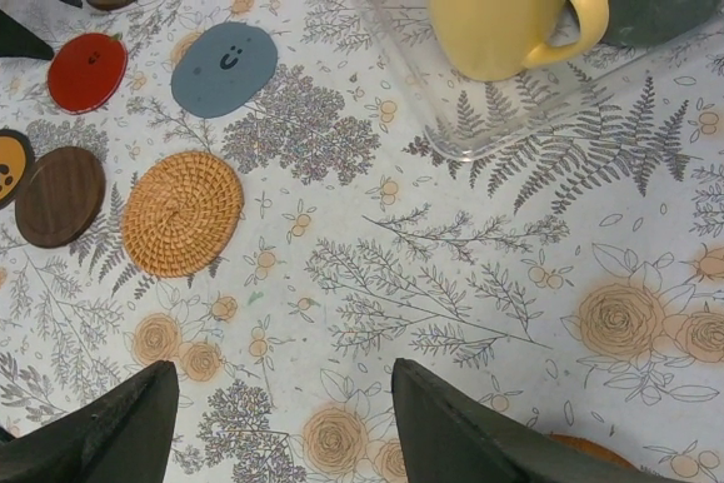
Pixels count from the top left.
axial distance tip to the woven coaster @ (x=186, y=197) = 23.7 cm
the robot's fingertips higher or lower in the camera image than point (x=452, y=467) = higher
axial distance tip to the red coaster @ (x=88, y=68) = 38.4 cm
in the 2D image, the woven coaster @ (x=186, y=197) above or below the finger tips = above
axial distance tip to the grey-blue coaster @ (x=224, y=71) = 33.0 cm
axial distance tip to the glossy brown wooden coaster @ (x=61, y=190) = 27.7 cm
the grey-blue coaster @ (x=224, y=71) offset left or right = 4.8 cm to the left
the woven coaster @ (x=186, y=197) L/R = left
